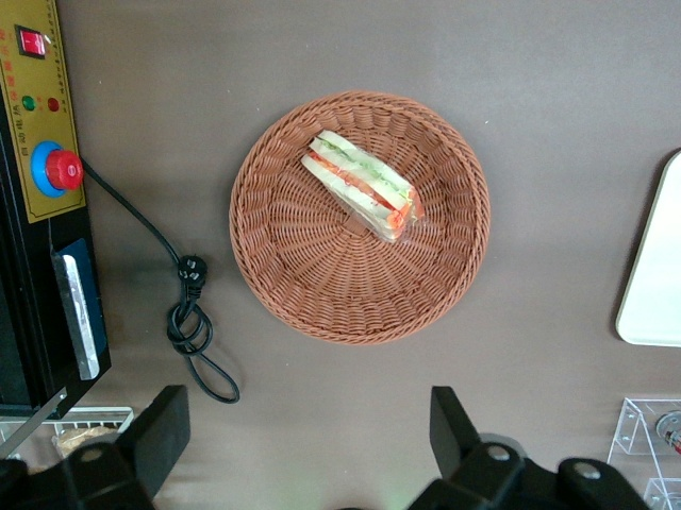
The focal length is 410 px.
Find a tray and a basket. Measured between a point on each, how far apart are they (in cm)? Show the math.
Tray: at (654, 276), depth ≈ 53.8 cm
Basket: at (319, 276), depth ≈ 52.7 cm
Offset across the image ≈ 43.9 cm
Depth offset = 53.8 - 52.7 = 1.1 cm
Distance = √(offset across the image² + depth offset²) = √(43.9² + 1.1²) = 43.9 cm
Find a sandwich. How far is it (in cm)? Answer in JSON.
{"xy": [362, 187], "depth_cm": 40.2}
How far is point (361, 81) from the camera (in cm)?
46.8
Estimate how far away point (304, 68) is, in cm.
46.5
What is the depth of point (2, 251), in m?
0.387
